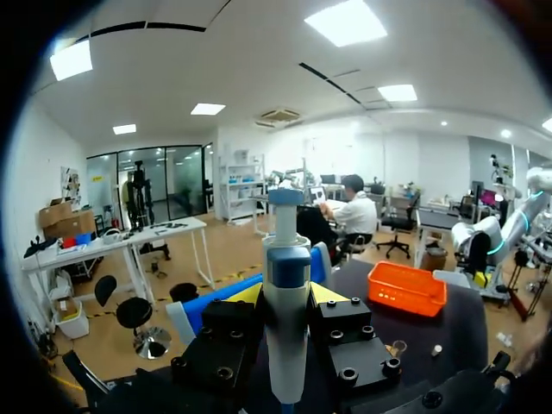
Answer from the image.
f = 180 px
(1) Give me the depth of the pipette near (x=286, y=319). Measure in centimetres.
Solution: 8.9
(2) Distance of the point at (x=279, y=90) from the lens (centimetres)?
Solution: 254.4
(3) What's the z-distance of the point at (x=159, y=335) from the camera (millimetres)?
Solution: 993
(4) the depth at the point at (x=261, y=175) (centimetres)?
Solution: 507.4
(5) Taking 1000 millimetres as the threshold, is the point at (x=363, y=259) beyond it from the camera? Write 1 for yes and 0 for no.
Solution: 1
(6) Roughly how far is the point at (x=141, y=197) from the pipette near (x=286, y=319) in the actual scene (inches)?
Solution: 120.5
